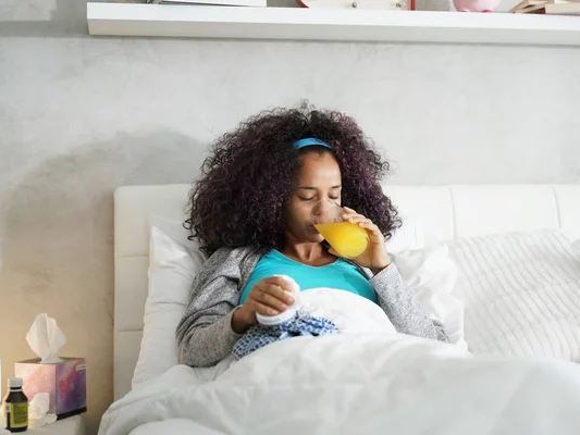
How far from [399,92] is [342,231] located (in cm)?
87

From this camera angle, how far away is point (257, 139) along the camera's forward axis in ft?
6.66

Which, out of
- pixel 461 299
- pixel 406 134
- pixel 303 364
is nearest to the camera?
pixel 303 364

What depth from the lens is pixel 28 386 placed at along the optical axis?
208 centimetres

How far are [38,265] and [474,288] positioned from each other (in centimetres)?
118

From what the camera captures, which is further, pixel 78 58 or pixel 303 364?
pixel 78 58

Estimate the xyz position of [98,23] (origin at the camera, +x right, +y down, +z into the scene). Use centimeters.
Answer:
(-50, -51, 224)

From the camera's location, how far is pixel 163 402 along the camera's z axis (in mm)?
1414

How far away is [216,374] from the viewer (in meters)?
1.69

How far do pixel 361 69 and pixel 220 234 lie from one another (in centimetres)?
79

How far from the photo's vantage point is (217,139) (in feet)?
7.94

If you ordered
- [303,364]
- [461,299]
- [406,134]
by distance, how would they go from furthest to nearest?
[406,134]
[461,299]
[303,364]

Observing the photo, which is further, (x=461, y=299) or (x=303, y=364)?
(x=461, y=299)

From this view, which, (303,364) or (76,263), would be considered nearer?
(303,364)

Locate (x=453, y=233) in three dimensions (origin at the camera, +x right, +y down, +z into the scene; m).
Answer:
(0.46, 0.04, 2.39)

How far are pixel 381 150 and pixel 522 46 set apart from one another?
56cm

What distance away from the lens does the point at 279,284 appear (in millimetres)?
1570

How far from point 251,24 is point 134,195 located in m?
0.55

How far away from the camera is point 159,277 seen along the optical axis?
205cm

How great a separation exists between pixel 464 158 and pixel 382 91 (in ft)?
1.06

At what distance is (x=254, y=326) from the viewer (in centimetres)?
164

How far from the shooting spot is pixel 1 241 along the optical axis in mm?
2334

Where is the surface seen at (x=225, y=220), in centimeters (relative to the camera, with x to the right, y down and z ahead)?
(-15, 1, 200)
